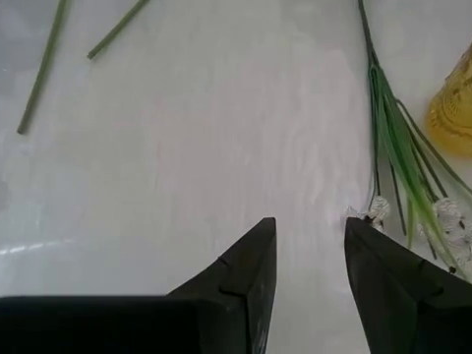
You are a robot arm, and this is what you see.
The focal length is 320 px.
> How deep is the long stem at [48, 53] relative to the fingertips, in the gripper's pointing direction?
0.222 metres.
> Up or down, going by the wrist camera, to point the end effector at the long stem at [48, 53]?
Up.
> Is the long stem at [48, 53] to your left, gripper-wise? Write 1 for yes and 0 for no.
1
